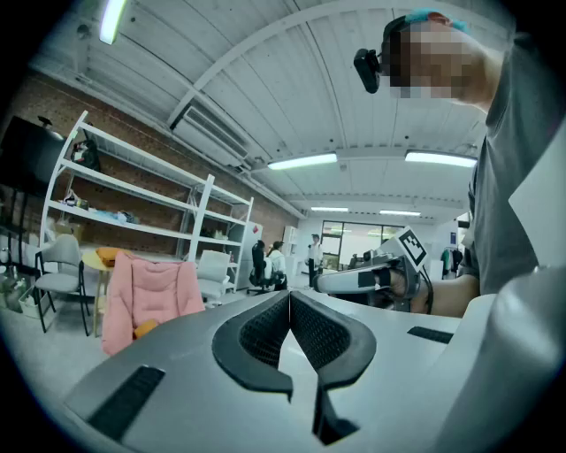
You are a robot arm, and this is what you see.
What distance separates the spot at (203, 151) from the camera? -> 214 cm
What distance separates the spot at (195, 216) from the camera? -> 186 cm
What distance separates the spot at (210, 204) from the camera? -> 259 cm
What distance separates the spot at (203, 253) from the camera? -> 190 cm
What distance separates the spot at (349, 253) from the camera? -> 529 cm
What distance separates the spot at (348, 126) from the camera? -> 156 cm
